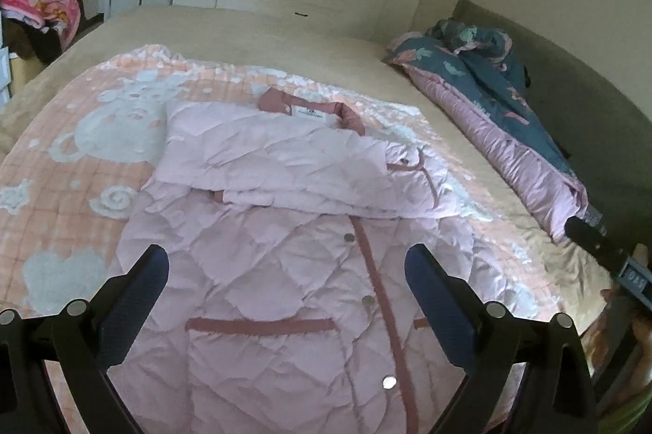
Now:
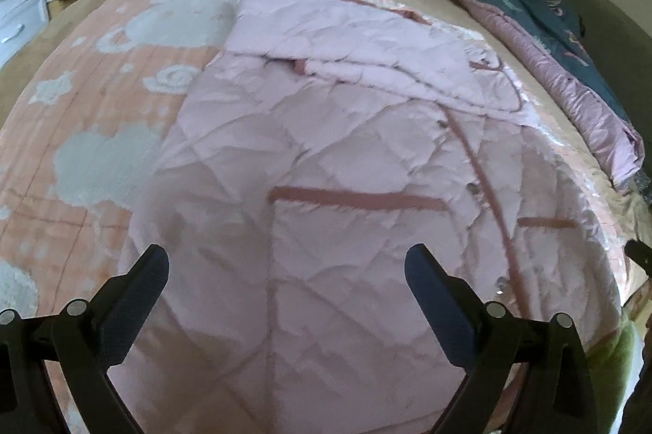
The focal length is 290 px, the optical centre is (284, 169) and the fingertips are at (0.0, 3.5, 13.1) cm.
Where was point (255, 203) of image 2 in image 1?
[176, 331]
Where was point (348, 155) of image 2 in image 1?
[250, 287]
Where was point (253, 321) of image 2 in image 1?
[177, 412]
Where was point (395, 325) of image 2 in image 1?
[279, 417]
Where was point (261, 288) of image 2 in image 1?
[181, 391]
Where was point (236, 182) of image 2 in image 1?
[161, 314]
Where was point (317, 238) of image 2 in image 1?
[219, 358]
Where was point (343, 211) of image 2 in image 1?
[239, 339]
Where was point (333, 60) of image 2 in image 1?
[247, 190]
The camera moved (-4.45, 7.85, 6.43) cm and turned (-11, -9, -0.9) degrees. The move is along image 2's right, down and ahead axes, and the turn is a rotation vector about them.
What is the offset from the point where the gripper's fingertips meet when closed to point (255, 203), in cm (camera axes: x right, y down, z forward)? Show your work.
In image 1: (176, 331)
Lens distortion: too large to triangulate
Estimated depth ≈ 19.4 cm
Right of the camera = (x - centre x) * depth / focal length = (255 - 284) * 19.4 / 290 = -1.9 cm
Down from the camera = (y - centre y) * depth / focal length = (203 - 169) * 19.4 / 290 = 2.3 cm
From the fingertips = (right, down, depth) - fingertips = (-1.9, 2.3, 19.4) - (0.0, 3.5, 13.1) = (-1.9, -1.2, 6.3) cm
Would closing now pinch that exact spot? no
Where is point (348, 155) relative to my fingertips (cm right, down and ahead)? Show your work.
In image 1: (250, 287)
Lens distortion: too large to triangulate
Estimated depth ≈ 23.7 cm
Right of the camera = (x - centre x) * depth / focal length = (348 - 284) * 23.7 / 290 = 5.2 cm
Down from the camera = (y - centre y) * depth / focal length = (155 - 169) * 23.7 / 290 = -1.1 cm
From the fingertips = (right, down, depth) - fingertips = (5.2, -1.1, 23.7) - (0.0, 3.5, 13.1) = (5.2, -4.6, 10.6) cm
Would closing now pinch that exact spot? no
